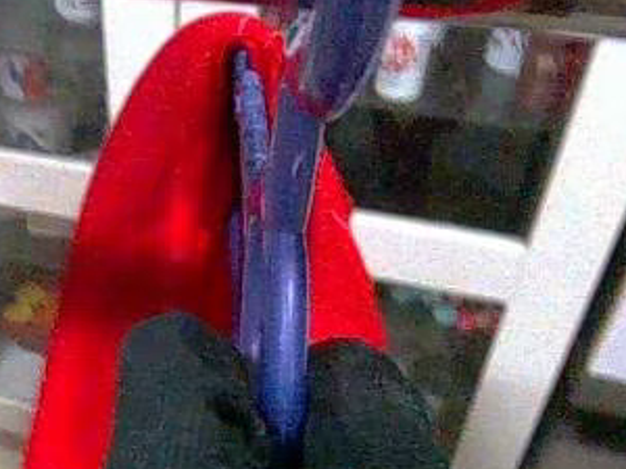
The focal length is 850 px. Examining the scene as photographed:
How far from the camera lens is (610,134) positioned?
651 millimetres

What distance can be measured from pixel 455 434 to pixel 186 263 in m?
0.796

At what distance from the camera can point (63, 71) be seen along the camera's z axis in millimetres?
775

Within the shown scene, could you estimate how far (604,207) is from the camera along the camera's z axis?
0.688m

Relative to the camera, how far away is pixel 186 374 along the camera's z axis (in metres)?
0.074

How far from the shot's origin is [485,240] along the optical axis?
728 mm

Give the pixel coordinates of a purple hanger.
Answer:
[270, 255]

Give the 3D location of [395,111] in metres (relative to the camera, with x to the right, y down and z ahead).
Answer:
(0.064, -0.099, 0.711)

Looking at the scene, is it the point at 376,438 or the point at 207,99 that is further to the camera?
the point at 207,99

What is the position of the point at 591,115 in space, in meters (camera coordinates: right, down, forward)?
(0.196, -0.084, 0.646)

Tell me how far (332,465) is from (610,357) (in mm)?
761

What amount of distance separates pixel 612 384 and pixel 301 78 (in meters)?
0.781

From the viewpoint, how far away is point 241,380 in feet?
0.249

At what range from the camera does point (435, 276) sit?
0.756 meters

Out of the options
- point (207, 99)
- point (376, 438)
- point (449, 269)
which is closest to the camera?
point (376, 438)

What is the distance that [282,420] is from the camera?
0.080 m
